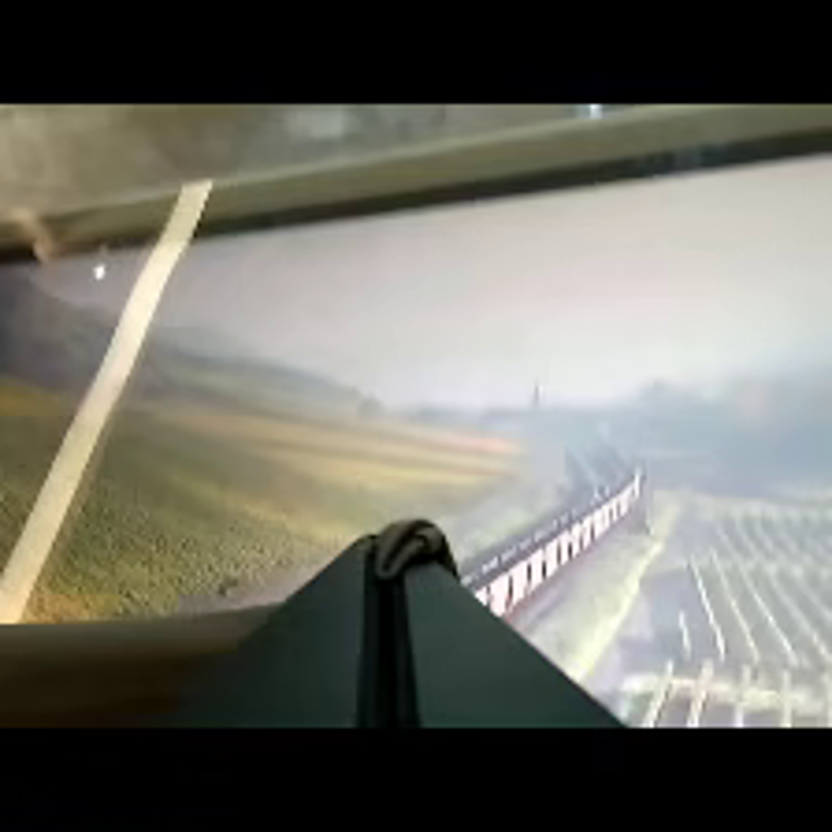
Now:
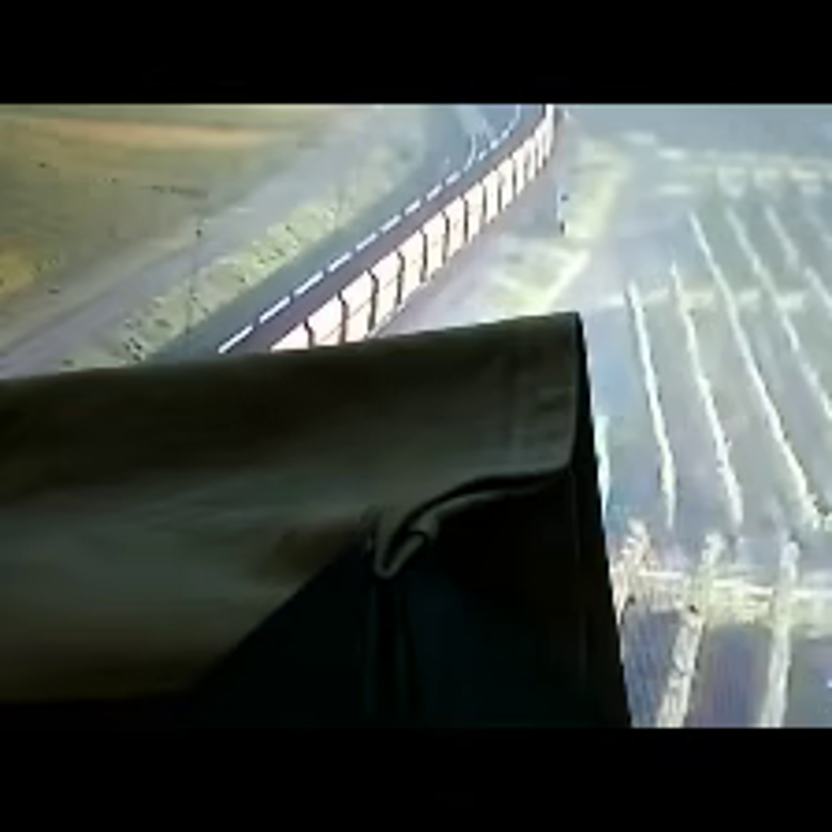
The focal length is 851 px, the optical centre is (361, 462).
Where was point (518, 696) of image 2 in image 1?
on the gripper
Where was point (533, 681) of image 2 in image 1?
on the gripper
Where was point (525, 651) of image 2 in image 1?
on the gripper
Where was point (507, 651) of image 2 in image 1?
on the gripper
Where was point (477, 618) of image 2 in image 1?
on the gripper
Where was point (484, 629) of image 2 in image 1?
on the gripper
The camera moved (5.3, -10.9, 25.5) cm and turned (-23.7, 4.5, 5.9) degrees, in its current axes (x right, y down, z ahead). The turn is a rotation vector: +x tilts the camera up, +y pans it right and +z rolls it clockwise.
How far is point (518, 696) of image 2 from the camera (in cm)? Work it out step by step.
Match in image 1: it moves with the camera, so can't triangulate
Depth by eye ≈ 10.3 cm
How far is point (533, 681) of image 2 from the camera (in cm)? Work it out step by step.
Match in image 1: it moves with the camera, so can't triangulate
Depth by eye ≈ 10.7 cm
